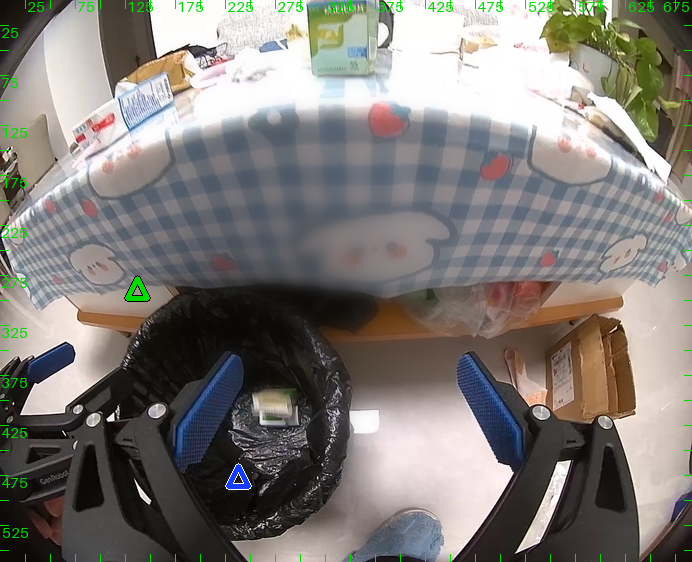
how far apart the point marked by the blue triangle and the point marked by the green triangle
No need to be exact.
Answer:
32 cm
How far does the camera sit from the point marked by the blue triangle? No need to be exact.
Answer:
29 cm
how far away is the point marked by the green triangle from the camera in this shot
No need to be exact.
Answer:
31 cm
